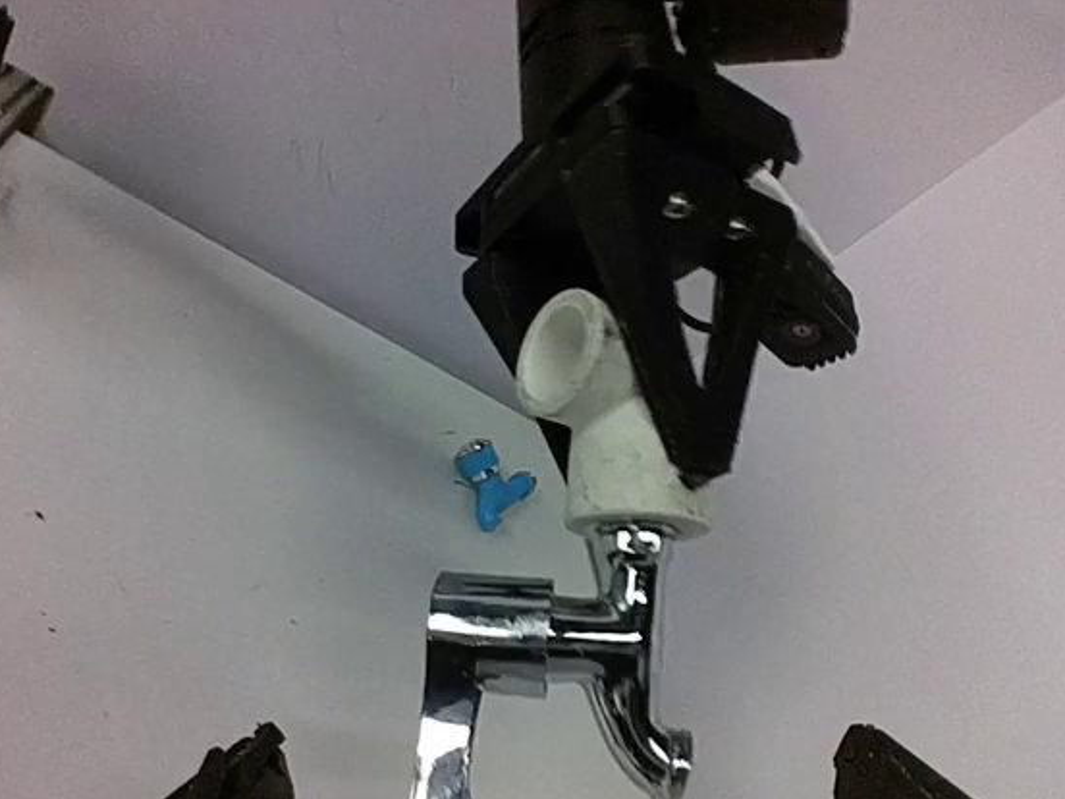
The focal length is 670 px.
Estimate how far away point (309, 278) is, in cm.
61.7
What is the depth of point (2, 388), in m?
0.307
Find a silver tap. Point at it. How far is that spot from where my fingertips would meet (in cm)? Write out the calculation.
Where the fingertips would meet: at (573, 779), depth: about 9.4 cm
Silver tap: at (502, 633), depth: about 14.6 cm
Forward = object depth - fingertip depth = 14.6 - 9.4 = 5.2 cm
Right of the fingertips: about -1.5 cm
Down from the fingertips: about -0.9 cm
Total distance = sqrt(forward^2 + right^2 + down^2) = sqrt(5.2^2 + (-1.5)^2 + (-0.9)^2) = 5.5 cm
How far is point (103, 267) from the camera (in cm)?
41.6
